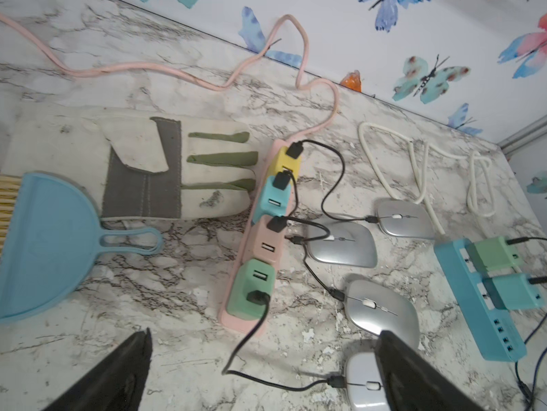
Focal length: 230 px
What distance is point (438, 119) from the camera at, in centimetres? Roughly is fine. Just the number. 63
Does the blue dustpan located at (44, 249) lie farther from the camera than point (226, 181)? no
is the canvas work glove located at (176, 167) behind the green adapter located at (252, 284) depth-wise yes
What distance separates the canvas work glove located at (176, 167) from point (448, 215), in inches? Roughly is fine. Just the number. 19
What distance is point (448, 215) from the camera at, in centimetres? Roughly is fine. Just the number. 45
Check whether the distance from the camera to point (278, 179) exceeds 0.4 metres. no
